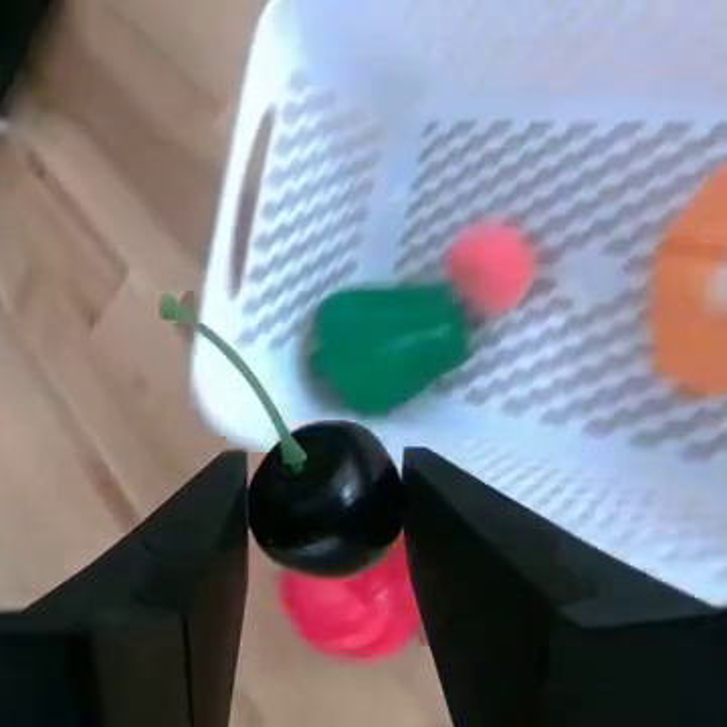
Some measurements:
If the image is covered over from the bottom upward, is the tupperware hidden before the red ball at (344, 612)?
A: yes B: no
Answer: B
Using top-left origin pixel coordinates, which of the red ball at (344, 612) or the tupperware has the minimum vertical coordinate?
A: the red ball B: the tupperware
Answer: B
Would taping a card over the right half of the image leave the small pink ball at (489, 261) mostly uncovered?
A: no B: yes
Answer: A
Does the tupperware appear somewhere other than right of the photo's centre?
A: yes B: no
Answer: B
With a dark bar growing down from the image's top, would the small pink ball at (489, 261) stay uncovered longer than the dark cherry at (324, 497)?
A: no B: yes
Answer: A
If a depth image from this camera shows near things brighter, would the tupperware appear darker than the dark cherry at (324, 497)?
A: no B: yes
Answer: B
